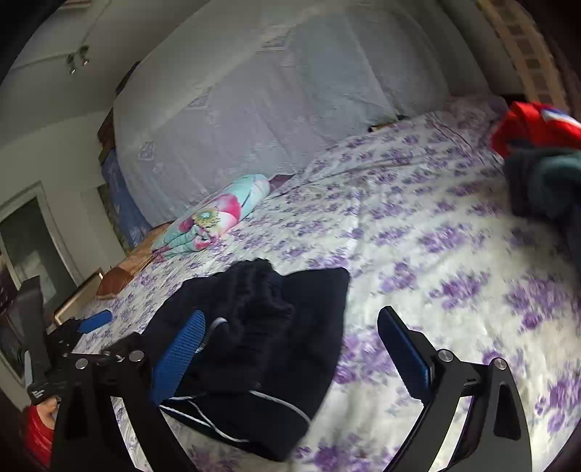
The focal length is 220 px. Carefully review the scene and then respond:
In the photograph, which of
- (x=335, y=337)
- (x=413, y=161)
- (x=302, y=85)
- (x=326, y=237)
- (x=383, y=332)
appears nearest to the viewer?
(x=383, y=332)

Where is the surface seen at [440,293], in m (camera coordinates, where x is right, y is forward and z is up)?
(0.138, 0.172, -0.044)

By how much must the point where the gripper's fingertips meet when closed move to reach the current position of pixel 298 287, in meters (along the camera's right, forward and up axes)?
(0.005, 0.098, -0.004)

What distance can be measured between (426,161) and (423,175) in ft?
0.270

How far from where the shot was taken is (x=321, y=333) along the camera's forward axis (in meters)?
0.176

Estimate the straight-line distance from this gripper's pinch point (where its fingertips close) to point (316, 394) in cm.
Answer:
7.0

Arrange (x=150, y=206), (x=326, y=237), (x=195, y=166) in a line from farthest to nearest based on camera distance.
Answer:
(x=150, y=206) > (x=195, y=166) > (x=326, y=237)

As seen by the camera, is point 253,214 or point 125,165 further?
point 125,165

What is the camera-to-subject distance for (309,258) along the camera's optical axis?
1.124 feet

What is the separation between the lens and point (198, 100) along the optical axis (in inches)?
31.87

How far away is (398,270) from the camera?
0.756 ft

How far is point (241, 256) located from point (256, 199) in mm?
403

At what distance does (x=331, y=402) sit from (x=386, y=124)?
79.2 centimetres

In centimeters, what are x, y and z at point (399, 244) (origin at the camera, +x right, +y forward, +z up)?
(14.2, 27.3, 0.4)

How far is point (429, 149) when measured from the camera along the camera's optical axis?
0.501 meters

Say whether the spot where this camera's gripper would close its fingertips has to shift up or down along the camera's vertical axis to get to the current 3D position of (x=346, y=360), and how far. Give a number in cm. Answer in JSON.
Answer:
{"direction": "down", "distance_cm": 5.8}

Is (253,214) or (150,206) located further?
(150,206)

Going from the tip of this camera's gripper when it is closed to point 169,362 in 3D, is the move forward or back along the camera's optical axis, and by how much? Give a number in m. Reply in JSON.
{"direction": "back", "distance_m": 0.060}

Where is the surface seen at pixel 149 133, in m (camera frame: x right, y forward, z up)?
(-0.786, 0.926, 0.627)

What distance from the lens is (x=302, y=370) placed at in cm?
15.3

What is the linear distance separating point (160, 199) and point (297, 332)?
128.2cm

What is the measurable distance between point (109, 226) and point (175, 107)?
132.6cm

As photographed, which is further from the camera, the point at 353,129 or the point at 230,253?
the point at 353,129

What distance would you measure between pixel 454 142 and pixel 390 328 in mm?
646

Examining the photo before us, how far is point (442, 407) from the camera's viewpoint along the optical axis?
40mm

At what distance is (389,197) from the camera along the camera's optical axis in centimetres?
42.1

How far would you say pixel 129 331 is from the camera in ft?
1.194
